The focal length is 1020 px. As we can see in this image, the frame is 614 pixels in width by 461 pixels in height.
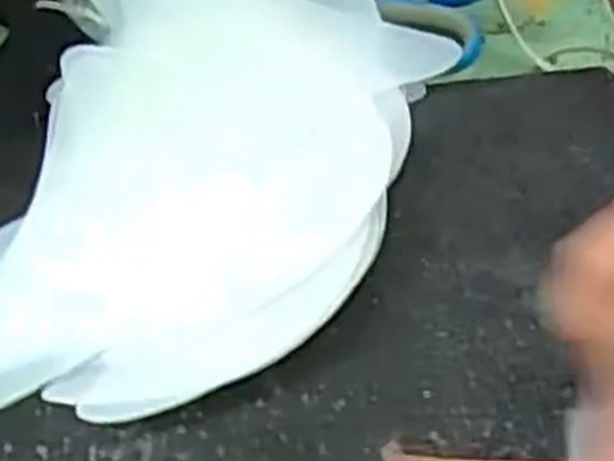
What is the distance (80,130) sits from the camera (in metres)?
0.42

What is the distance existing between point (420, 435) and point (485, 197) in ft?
0.34

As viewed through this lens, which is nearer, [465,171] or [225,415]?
[225,415]

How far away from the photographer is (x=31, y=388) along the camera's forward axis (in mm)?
347

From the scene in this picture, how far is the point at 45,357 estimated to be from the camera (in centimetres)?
35.5

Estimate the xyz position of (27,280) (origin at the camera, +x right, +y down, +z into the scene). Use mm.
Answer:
(-103, 18, 380)

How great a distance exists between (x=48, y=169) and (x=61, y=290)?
64mm

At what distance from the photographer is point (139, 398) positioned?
12.96 inches

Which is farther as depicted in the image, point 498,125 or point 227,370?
point 498,125

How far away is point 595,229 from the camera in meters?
0.23

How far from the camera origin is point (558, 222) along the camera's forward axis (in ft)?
1.23

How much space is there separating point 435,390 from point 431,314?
0.03 meters

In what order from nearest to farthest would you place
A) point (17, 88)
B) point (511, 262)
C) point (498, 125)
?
1. point (511, 262)
2. point (498, 125)
3. point (17, 88)

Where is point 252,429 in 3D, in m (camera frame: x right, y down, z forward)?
(-0.017, 0.064, 0.333)

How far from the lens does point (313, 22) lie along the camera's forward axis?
17.61 inches

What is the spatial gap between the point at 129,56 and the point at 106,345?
14.5 centimetres

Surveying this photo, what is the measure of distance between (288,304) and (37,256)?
0.350 feet

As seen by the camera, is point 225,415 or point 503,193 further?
point 503,193

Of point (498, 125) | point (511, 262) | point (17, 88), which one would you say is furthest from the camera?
point (17, 88)

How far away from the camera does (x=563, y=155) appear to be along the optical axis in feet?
1.30

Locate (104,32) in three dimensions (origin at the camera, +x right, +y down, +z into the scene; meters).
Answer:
(-0.093, -0.091, 0.468)

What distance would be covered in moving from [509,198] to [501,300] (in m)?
0.05

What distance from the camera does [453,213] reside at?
1.266ft
